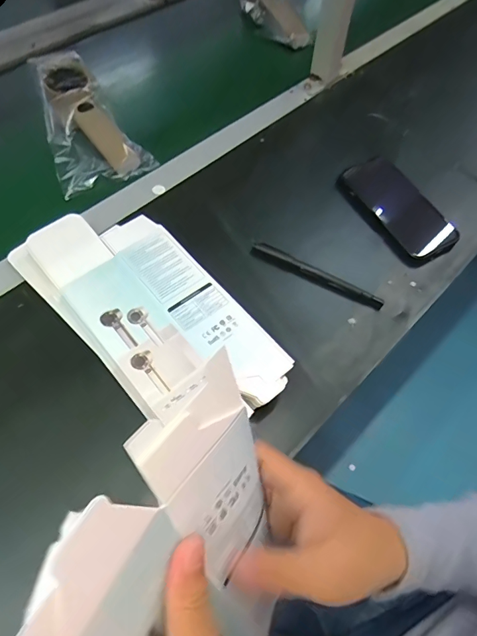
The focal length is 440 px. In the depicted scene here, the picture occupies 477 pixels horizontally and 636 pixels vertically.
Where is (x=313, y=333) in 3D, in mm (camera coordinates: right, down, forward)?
(79, 16, 461)

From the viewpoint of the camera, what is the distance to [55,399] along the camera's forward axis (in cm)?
39.2

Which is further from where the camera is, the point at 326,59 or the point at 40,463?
the point at 326,59

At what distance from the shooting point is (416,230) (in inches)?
21.45

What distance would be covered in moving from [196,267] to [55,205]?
0.211 metres

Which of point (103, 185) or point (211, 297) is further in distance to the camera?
point (103, 185)

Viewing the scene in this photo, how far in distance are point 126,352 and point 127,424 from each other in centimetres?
6.3

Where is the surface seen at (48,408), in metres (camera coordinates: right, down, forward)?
(-0.169, 0.080, 0.390)

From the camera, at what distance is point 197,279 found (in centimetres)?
41.4

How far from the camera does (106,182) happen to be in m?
0.520

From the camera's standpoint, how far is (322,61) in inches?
24.19

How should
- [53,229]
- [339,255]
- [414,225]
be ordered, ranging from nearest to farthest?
[53,229]
[339,255]
[414,225]

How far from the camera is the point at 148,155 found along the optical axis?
53.4cm

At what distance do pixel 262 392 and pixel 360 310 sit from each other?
15.5 cm

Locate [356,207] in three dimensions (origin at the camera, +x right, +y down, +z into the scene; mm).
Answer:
(140, -132, 523)

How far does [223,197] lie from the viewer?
528mm

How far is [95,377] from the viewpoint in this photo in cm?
39.4

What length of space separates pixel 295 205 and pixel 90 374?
1.021ft

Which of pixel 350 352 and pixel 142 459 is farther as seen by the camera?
pixel 350 352

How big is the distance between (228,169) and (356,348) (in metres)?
0.279

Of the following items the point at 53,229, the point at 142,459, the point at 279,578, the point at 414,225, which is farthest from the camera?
the point at 414,225

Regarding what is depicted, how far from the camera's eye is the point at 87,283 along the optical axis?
1.326ft

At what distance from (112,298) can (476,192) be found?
480 mm
